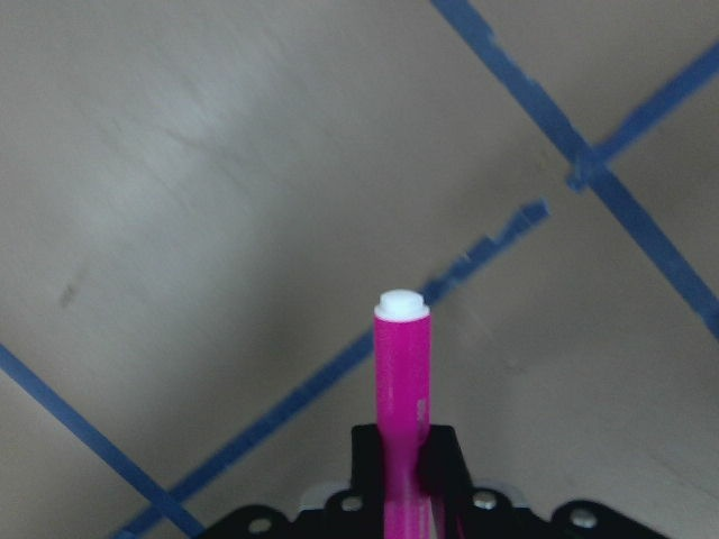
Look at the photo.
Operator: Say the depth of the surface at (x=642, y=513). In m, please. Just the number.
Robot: 0.235
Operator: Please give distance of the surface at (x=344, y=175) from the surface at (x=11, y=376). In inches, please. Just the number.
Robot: 7.0
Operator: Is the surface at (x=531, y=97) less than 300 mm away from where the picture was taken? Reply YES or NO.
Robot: YES.
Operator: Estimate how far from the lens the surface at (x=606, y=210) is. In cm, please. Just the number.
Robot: 20.5
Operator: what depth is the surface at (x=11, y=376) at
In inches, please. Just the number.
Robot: 9.3
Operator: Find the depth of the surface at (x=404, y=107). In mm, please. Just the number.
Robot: 200
